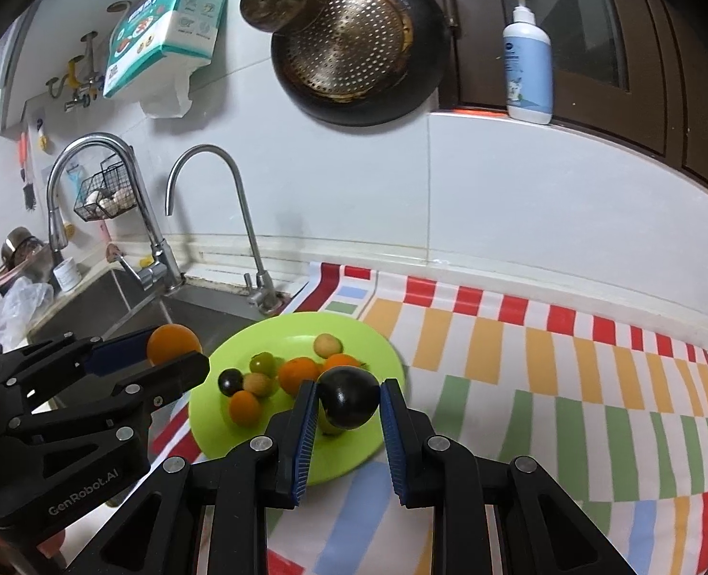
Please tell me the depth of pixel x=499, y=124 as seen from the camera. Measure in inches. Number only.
10.8
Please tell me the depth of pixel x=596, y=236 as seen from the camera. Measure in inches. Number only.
11.1
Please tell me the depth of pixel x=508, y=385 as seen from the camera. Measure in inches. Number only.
10.5
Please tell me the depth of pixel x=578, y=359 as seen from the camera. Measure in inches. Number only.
10.9
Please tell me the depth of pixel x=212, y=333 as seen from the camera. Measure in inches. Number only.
16.1
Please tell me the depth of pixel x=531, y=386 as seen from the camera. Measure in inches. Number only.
10.2
